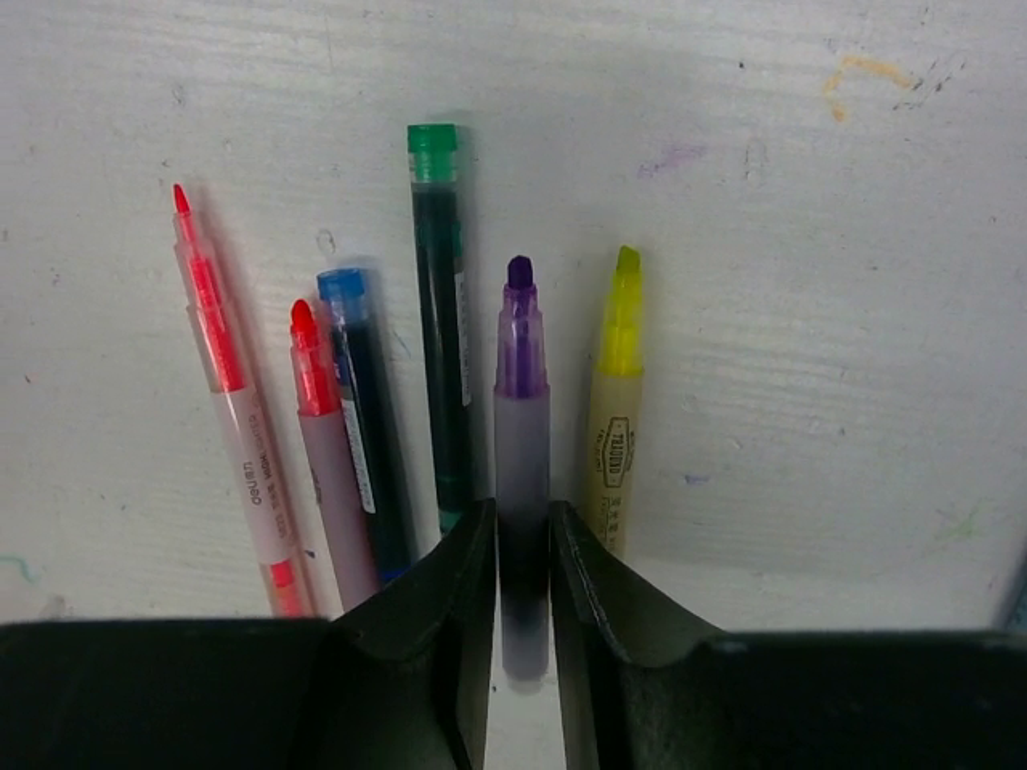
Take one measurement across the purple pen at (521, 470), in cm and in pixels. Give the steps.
Actual size ≈ 1.0 cm
Endpoints: (496, 470), (549, 470)
Apparent size = 549 - 496 = 53 px
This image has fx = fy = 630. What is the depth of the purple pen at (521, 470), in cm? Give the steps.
Distance = focal length × actual size / apparent size = 630 × 1.0 / 53 = 11.9 cm
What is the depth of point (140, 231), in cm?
14.0
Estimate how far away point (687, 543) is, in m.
0.155
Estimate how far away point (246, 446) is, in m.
0.150
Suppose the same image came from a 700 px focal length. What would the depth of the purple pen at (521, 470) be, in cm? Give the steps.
Distance = focal length × actual size / apparent size = 700 × 1.0 / 53 = 13.2 cm
